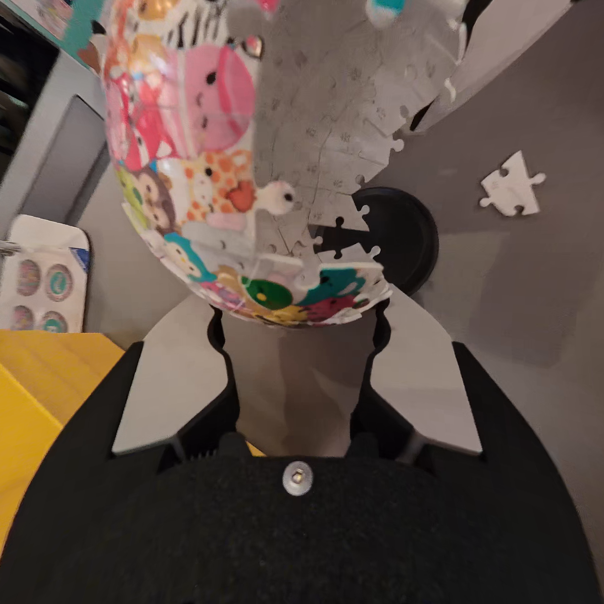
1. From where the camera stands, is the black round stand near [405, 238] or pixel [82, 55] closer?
the black round stand near [405, 238]
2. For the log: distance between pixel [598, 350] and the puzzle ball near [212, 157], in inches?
about 8.7 in
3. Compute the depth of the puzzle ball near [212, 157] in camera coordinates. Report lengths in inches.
about 1.7 in
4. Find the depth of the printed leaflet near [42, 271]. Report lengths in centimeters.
about 31.3 cm
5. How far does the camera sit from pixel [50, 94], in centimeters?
about 33.6 cm
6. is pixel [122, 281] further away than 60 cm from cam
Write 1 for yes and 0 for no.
0
